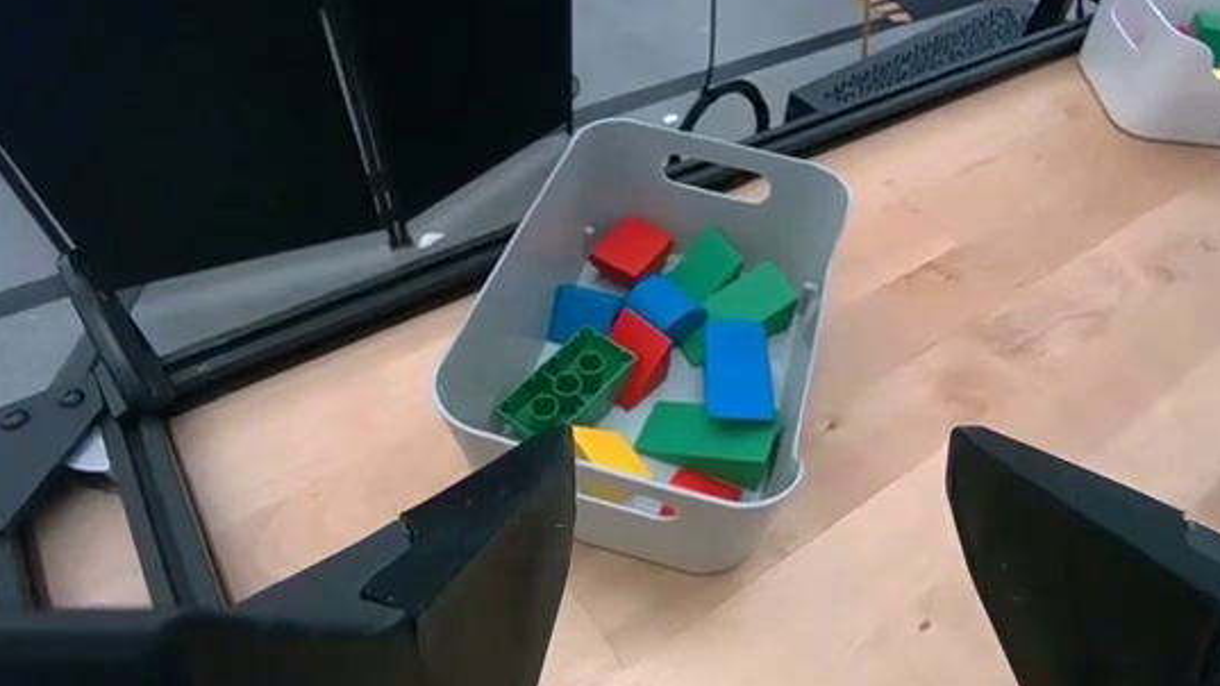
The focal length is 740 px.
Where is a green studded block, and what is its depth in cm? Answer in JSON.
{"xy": [573, 385], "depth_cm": 35.0}
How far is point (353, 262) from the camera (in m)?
1.519
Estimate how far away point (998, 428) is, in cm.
37.8
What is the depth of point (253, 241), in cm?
146.7
